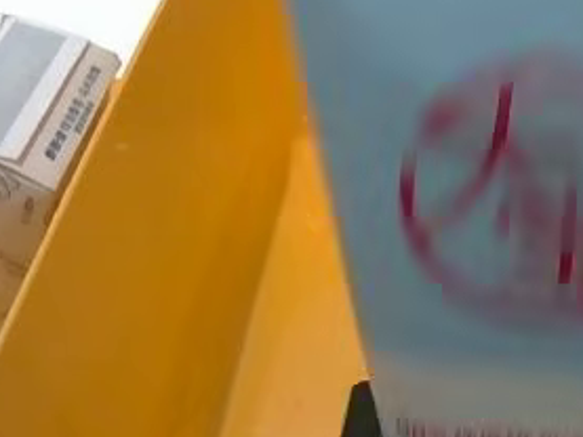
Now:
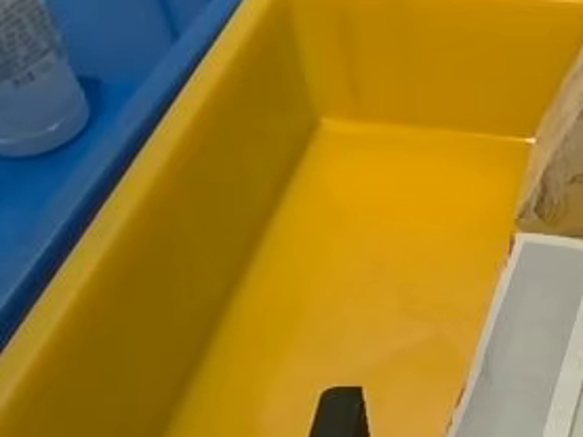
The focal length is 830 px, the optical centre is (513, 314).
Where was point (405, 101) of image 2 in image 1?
out of view
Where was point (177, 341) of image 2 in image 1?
out of view
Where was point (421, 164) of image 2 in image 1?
out of view
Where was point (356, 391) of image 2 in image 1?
out of view
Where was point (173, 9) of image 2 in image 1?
out of view
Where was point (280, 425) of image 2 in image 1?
out of view
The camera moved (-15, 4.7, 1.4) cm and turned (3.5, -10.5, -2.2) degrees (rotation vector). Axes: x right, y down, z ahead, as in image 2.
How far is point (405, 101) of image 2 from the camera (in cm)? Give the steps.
In image 1: out of view, so can't triangulate
Depth ~ 34.0 cm
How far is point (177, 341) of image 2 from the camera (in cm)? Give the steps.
In image 1: out of view, so can't triangulate
Depth ~ 26.5 cm
